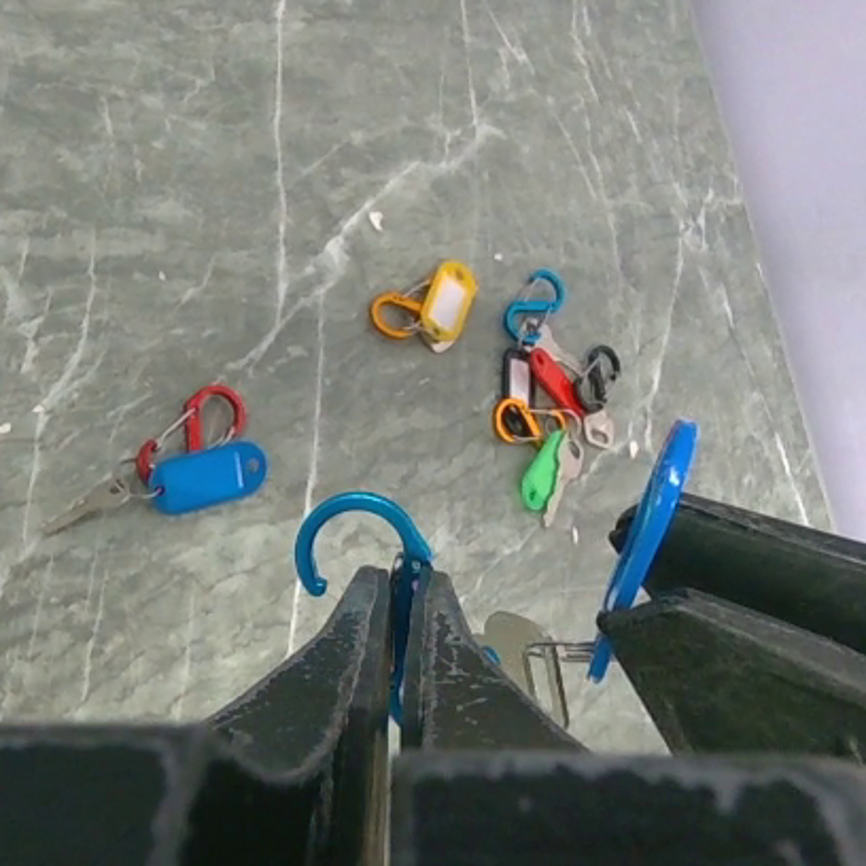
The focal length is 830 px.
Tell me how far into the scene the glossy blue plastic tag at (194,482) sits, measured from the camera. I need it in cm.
about 31 cm
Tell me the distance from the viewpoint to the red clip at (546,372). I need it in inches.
about 17 in
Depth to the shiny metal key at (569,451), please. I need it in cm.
about 45 cm
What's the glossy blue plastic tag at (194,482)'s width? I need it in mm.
about 20 mm
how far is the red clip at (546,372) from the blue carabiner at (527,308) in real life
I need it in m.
about 0.04 m
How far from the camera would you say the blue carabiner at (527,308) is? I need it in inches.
about 17 in
